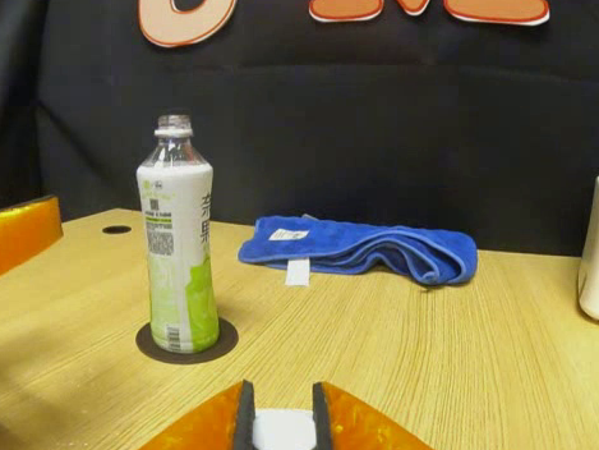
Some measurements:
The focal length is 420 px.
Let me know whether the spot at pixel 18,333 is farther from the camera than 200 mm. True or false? True.
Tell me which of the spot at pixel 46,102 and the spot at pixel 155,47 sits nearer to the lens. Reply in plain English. The nearer one is the spot at pixel 155,47.
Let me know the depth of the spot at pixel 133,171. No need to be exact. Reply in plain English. 800 mm or so.
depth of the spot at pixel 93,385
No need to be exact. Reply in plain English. Depth: 278 mm.
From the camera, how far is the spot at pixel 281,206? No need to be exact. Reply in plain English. Close to 710 mm.
